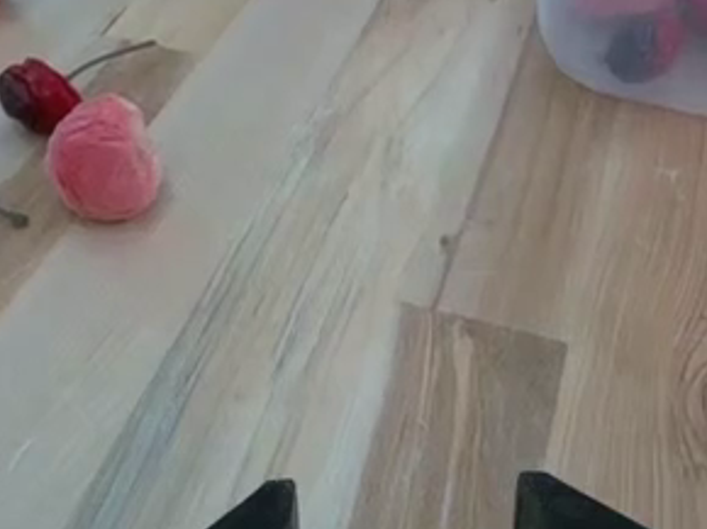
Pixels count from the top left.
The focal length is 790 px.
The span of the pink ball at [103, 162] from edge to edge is 2.6 cm.
